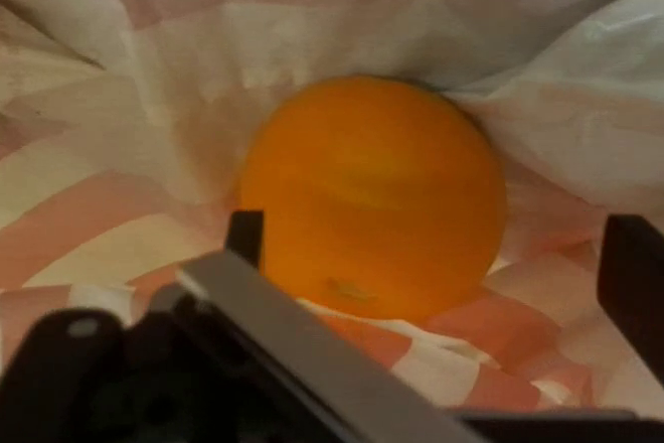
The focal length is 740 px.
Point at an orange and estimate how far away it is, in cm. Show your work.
Location: (373, 182)
Endpoints: (248, 156), (499, 239)
Size in the image = sqrt((499 - 248)^2 + (239 - 156)^2) = 264 px
True size ≈ 7.7 cm
Distance = focal length * true size / size in the image = 740 * 7.7 / 264 = 21.6 cm
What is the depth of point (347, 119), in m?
0.206
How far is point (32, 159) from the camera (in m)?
0.276
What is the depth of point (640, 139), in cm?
18.3
